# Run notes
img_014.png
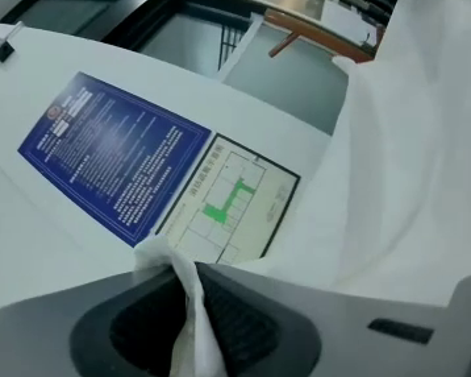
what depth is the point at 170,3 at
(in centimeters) 98.9 cm
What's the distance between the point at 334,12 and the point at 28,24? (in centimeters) 289.1 cm
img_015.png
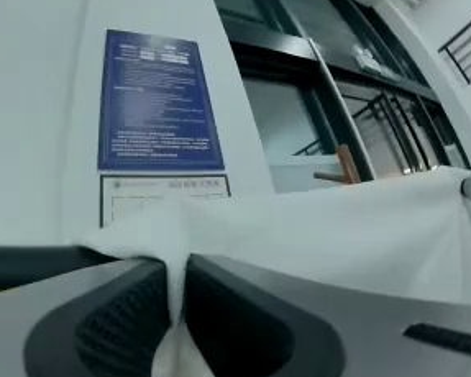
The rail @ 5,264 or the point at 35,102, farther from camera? The point at 35,102
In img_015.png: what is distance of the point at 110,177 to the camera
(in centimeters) 47.1 cm
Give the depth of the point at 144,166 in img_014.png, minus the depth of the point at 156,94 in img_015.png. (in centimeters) -18.8 cm
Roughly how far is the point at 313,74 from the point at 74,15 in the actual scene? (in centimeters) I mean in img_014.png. 207.7 cm
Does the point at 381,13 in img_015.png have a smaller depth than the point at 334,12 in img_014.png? No
